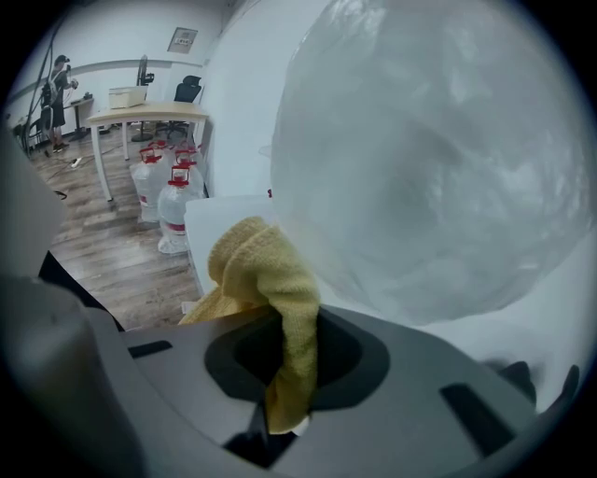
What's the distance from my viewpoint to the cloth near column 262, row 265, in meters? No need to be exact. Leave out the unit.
0.08
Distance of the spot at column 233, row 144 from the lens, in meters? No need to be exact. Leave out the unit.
0.63
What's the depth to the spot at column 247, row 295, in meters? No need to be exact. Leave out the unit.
0.09
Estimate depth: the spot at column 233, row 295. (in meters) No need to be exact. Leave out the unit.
0.09
